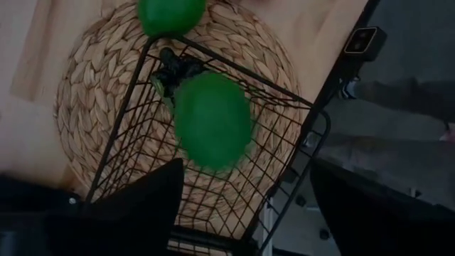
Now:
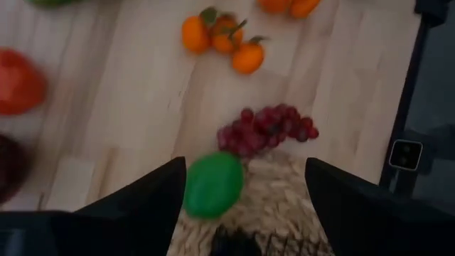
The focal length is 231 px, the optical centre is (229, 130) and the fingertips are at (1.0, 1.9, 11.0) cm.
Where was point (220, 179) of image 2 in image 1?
out of view
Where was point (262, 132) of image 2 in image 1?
out of view
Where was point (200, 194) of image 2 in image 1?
[159, 3]
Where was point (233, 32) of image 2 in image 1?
out of view
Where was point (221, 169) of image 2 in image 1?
out of view
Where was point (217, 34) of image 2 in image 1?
out of view
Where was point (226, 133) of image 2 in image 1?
out of view
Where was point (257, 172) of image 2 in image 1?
[220, 21]
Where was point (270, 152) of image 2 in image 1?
[236, 4]
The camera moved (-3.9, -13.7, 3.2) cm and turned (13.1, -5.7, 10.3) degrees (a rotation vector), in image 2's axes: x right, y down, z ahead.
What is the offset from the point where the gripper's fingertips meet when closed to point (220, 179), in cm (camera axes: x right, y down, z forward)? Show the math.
In image 1: out of view, so can't triangulate
Depth ≈ 25.8 cm
Right of the camera = (x − centre x) × depth ÷ focal length = (220 − 229) × 25.8 ÷ 231 = -1.0 cm
Down from the camera = (y − centre y) × depth ÷ focal length = (179 − 130) × 25.8 ÷ 231 = 5.5 cm
From the fingertips = (right, down, depth) − fingertips = (-1.0, 5.5, 25.8) − (1.0, 1.9, 11.0) = (-2.0, 3.6, 14.8) cm
Would closing now pinch that exact spot? no
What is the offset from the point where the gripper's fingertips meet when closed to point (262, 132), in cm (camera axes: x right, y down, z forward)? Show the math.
In image 1: out of view, so can't triangulate
Depth ≈ 28.8 cm
Right of the camera = (x − centre x) × depth ÷ focal length = (262 − 229) × 28.8 ÷ 231 = 4.1 cm
Down from the camera = (y − centre y) × depth ÷ focal length = (132 − 130) × 28.8 ÷ 231 = 0.2 cm
From the fingertips = (right, down, depth) − fingertips = (4.1, 0.2, 28.8) − (1.0, 1.9, 11.0) = (3.1, -1.7, 17.8) cm
Would closing now pinch that exact spot? no
